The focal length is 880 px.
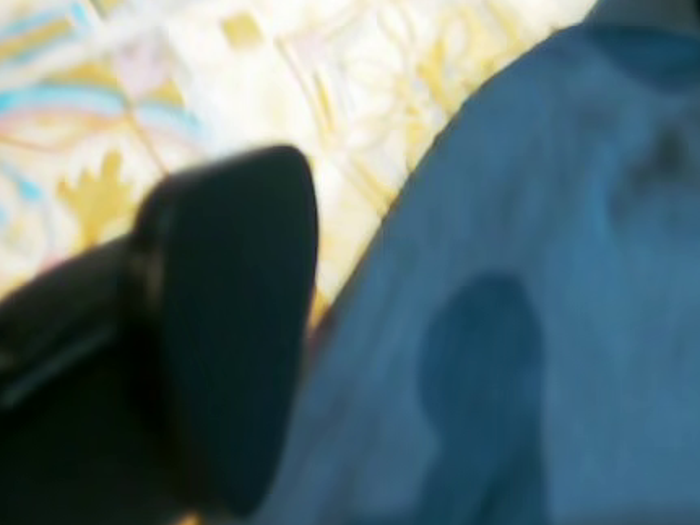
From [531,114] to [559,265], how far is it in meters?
0.04

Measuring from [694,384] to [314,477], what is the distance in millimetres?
92

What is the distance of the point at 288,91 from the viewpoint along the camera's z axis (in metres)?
0.21

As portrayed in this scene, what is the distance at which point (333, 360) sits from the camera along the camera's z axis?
0.20 meters

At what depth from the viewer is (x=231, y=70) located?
21.1 centimetres

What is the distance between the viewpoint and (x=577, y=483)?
20.3 cm

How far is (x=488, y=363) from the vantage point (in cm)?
20.6

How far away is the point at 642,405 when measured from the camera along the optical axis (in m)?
0.21

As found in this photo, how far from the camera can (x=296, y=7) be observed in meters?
0.22

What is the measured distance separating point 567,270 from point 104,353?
14.6 cm

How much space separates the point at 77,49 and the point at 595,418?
0.14 meters

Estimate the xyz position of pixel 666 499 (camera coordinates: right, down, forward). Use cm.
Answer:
(7.5, 5.8, 20.2)

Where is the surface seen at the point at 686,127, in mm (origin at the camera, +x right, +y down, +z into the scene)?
(88, -36, 221)

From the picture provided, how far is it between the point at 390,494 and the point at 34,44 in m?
0.12

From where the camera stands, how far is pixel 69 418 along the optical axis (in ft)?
0.26

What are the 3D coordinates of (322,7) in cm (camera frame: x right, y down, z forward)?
(-0.5, -6.0, 21.6)

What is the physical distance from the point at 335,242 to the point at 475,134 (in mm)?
43

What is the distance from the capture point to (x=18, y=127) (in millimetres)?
204
